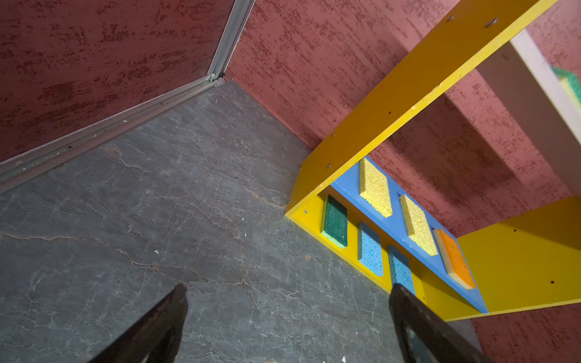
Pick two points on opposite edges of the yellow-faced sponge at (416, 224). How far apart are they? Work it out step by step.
Actual span ≈ 13.1 cm
Edge pixels: (406, 195), (426, 252)
Span in pixels = sqrt((426 - 406)^2 + (252 - 195)^2) = 60 px
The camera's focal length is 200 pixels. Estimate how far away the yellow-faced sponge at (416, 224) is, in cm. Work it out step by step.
Depth = focal length * actual span / span in pixels = 200 * 13.1 / 60 = 43.7 cm
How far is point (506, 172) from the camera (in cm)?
58.4
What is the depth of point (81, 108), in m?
0.321
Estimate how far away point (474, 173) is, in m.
0.608
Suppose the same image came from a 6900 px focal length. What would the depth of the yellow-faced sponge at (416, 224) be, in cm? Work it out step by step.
Depth = focal length * actual span / span in pixels = 6900 * 13.1 / 60 = 1506.5 cm
